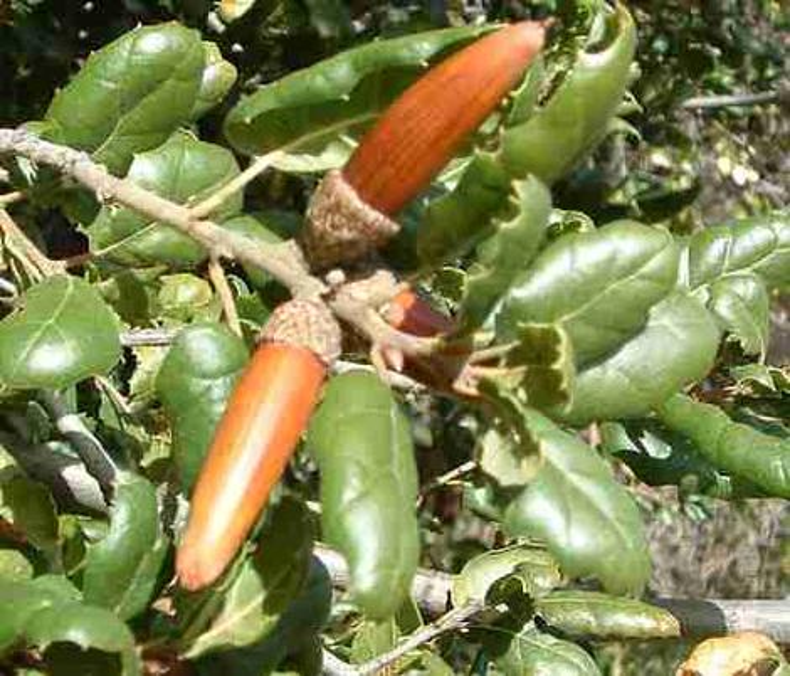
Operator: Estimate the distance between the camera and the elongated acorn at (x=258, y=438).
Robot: 10.7 in.
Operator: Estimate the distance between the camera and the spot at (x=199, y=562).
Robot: 10.5 in.
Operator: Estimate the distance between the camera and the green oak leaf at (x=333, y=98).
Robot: 12.5 in.
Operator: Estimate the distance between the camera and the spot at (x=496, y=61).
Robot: 10.8 in.
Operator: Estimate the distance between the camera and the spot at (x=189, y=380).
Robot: 12.1 in.
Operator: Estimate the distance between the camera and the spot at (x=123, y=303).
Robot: 15.7 in.
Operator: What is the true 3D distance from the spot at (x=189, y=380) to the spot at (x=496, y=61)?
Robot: 2.3 in.
